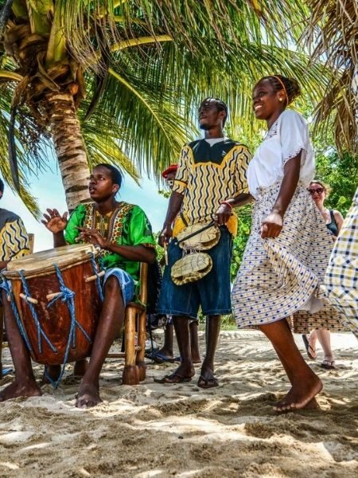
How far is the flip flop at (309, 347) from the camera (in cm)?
492.8
